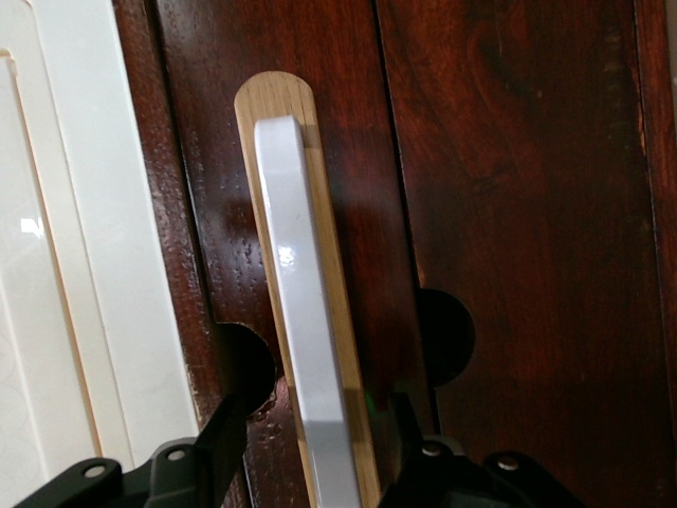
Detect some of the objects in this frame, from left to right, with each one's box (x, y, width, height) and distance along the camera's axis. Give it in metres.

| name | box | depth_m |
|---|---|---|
| white panel | [0, 53, 95, 453] | 0.161 |
| white panel | [0, 0, 132, 467] | 0.144 |
| white panel | [32, 0, 166, 464] | 0.144 |
| dark brown wooden cabinet | [114, 0, 563, 507] | 0.153 |
| light wooden strip | [235, 72, 145, 435] | 0.145 |
| white handle | [255, 116, 106, 392] | 0.120 |

